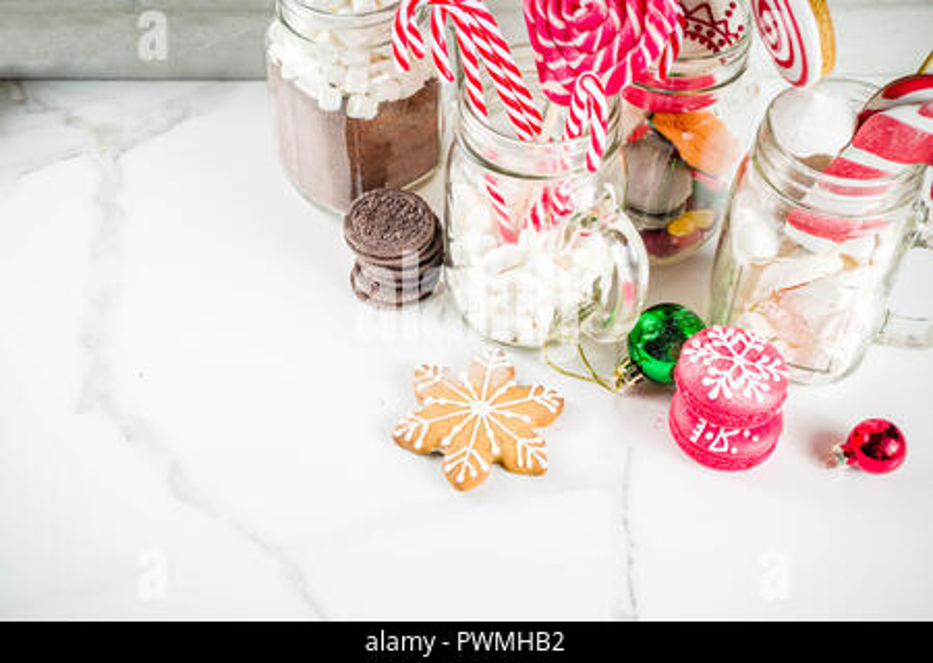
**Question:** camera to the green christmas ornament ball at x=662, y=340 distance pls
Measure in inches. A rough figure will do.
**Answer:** ~29 inches

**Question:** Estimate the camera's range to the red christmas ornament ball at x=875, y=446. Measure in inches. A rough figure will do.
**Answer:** ~28 inches

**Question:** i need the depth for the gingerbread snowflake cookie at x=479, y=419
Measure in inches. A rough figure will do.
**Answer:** ~28 inches

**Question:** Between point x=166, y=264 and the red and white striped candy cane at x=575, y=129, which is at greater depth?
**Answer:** point x=166, y=264

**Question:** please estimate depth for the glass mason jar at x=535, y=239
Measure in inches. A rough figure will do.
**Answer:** ~28 inches

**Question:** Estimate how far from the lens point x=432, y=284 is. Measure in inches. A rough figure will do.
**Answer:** ~31 inches

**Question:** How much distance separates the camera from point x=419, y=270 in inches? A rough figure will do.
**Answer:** ~30 inches

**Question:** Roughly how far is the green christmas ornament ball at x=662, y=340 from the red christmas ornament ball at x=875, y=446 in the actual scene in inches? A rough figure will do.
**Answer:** ~4 inches

